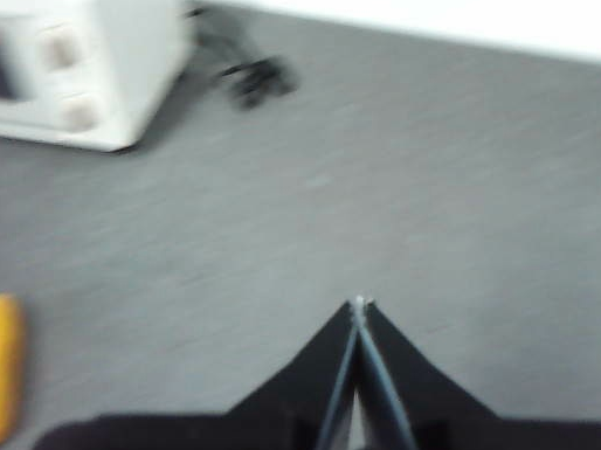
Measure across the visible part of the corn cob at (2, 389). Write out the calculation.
Actual size ≈ 12.2 cm
Opposite edges: (2, 293), (2, 442)
Size in pixels = 442 − 293 = 149 px
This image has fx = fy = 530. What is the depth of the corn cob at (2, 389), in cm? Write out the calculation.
Distance = focal length × actual size / size in pixels = 530 × 12.2 / 149 = 43.4 cm
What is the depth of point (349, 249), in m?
0.561
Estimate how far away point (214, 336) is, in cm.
48.1
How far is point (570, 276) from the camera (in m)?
0.567
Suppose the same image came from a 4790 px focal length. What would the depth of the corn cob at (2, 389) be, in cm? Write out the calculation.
Distance = focal length × actual size / size in pixels = 4790 × 12.2 / 149 = 392.2 cm
